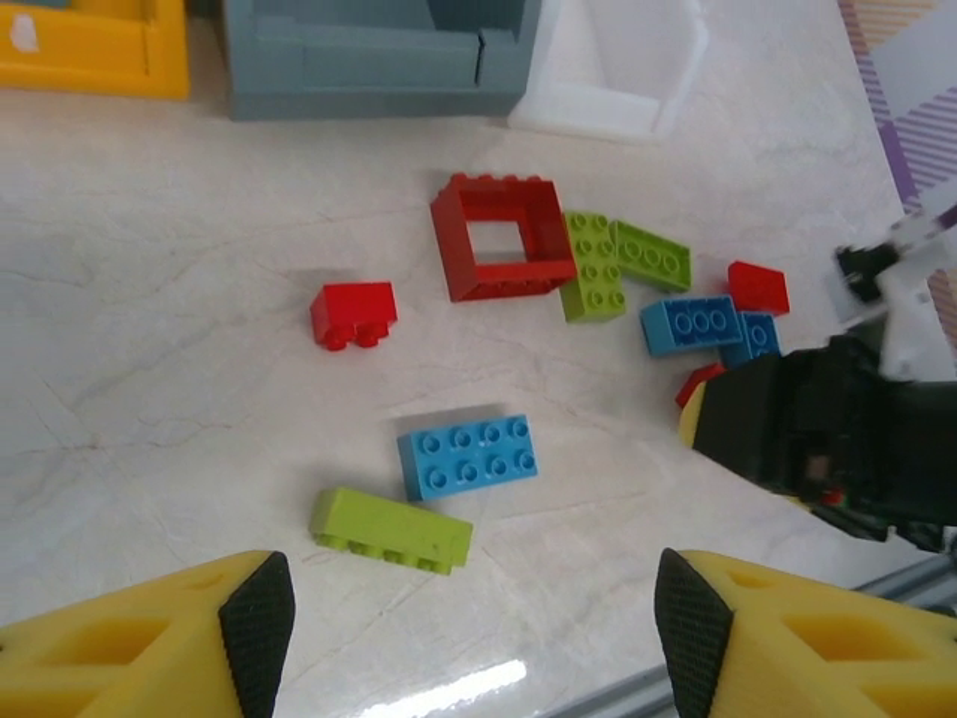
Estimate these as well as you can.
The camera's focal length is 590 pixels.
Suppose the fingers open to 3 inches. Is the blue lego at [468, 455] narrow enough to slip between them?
Yes
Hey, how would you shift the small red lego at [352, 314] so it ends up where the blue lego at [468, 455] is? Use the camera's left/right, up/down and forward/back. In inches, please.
2.0 right, 2.6 down, 0.8 forward
